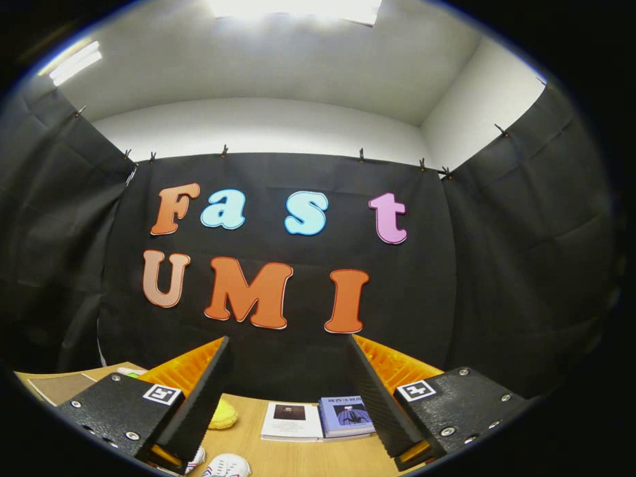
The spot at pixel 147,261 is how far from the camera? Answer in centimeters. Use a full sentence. In this image, the depth of the spot at pixel 147,261 is roughly 91.2 cm.
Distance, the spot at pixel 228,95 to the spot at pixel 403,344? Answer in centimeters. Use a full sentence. A string stretched from the spot at pixel 228,95 to the spot at pixel 403,344 would measure 302.5 cm.
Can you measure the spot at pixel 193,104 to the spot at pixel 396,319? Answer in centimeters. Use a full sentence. The distance of the spot at pixel 193,104 from the spot at pixel 396,319 is about 307.8 cm.
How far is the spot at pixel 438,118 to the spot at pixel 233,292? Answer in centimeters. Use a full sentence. From the spot at pixel 438,118 to the spot at pixel 233,292 it is 251.0 cm.
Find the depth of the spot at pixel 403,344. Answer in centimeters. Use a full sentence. From the viewpoint of this photo, the spot at pixel 403,344 is 79.2 cm away.
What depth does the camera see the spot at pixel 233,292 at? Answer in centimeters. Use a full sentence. In this image, the depth of the spot at pixel 233,292 is roughly 87.0 cm.
